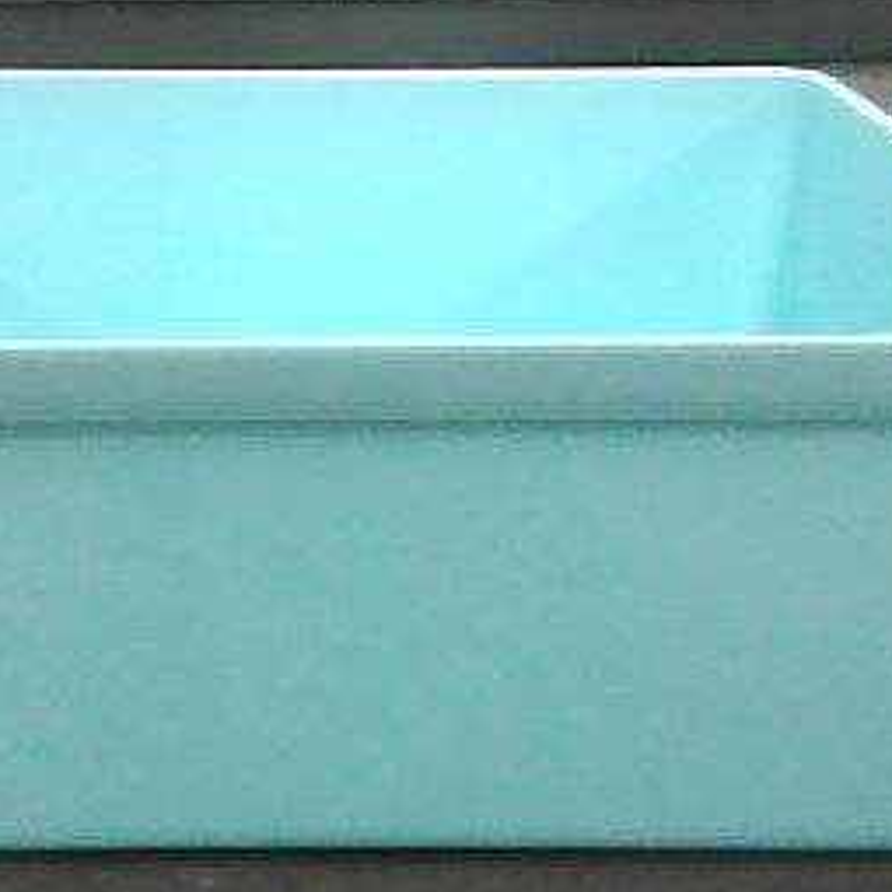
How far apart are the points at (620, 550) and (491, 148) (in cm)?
23.2
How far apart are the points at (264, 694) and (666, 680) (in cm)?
6.9
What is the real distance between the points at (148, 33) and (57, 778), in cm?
81.2
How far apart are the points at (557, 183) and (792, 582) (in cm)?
23.1
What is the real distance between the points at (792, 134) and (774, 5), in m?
0.580
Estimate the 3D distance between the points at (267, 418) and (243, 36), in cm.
81.7
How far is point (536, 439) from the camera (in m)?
0.273
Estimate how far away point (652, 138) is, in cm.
48.3
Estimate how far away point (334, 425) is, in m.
0.273
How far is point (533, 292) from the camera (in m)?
0.498
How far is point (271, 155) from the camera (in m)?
0.487
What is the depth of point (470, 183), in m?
0.489
